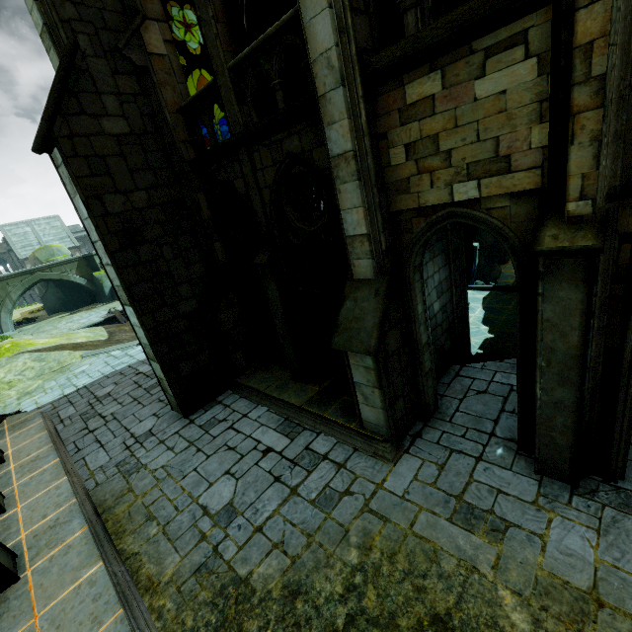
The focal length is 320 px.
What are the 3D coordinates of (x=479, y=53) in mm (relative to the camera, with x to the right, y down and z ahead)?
(2008, -3222, 3883)

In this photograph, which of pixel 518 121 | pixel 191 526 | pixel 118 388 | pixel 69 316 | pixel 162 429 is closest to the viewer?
pixel 518 121

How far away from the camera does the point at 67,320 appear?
92.1ft

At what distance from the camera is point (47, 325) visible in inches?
1106

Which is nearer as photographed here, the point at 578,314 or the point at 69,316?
the point at 578,314

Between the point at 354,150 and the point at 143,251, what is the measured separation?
19.7ft

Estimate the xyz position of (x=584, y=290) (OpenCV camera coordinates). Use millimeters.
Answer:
(3309, -311, 3900)

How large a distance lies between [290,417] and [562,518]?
221 inches

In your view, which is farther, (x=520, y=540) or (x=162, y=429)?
(x=162, y=429)

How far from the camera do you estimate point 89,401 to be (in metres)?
11.9

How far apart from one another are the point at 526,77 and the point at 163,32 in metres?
8.71

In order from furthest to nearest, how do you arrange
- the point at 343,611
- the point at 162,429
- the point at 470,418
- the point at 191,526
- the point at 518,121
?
the point at 162,429 → the point at 470,418 → the point at 191,526 → the point at 343,611 → the point at 518,121

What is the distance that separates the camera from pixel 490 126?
13.5 feet

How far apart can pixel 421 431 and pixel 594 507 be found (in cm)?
286

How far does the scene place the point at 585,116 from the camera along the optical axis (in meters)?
3.36

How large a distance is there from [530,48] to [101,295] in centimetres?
3725

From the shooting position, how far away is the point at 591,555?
4.18 meters

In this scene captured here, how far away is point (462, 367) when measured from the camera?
8.52 metres

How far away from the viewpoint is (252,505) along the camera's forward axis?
609 cm

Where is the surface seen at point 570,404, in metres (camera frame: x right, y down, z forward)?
(3.66, 1.27, 4.55)

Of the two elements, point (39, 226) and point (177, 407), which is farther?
point (39, 226)

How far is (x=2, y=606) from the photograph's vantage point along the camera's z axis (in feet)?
16.6

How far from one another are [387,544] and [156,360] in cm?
718
